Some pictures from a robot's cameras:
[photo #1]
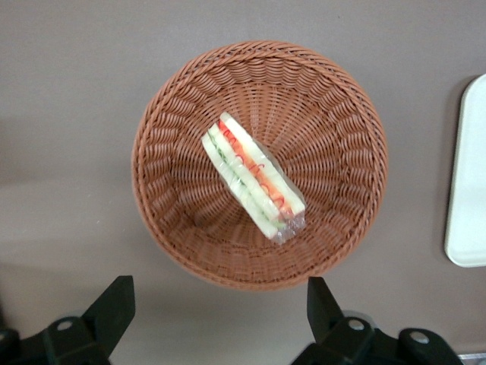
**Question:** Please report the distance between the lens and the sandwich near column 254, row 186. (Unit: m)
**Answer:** 0.286 m

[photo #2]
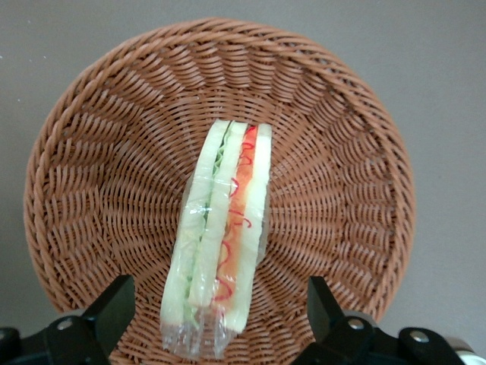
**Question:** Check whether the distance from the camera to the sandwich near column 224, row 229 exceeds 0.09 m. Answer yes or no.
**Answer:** yes

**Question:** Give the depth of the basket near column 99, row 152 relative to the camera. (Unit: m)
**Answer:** 0.245 m

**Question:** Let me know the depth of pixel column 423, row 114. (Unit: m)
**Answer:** 0.266 m

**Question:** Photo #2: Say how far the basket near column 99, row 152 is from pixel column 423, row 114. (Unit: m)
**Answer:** 0.286 m

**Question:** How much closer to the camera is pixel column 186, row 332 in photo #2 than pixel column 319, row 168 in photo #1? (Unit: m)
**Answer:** 0.228 m

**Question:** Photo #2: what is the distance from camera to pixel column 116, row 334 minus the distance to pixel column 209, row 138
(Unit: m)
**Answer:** -0.086 m

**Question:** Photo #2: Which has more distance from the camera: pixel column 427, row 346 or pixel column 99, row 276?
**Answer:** pixel column 99, row 276

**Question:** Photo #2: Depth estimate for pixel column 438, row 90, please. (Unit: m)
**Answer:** 0.262 m

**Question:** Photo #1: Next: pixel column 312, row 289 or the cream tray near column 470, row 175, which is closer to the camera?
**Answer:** pixel column 312, row 289

